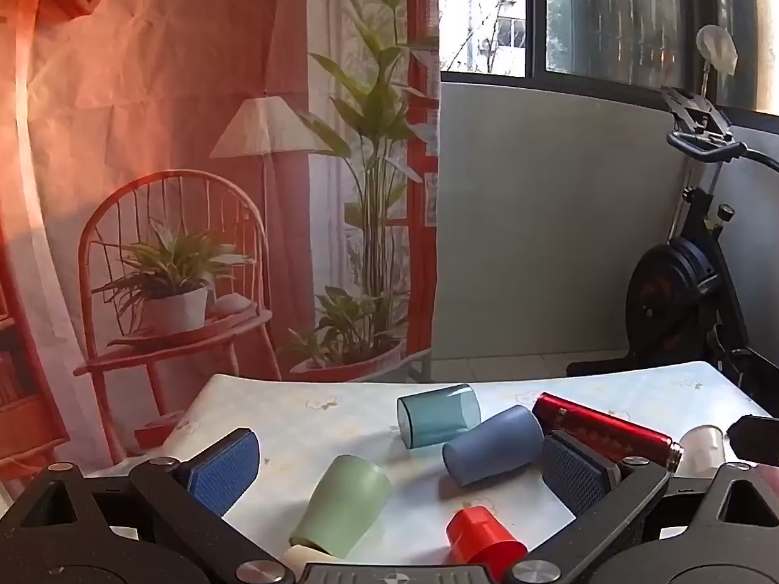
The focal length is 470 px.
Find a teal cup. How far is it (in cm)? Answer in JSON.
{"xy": [436, 416], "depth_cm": 56.3}
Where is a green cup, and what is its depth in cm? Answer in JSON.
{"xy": [349, 498], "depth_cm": 43.8}
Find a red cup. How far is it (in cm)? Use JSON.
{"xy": [477, 540], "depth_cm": 38.4}
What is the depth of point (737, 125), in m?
1.270
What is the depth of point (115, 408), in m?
0.874
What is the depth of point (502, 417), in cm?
53.5
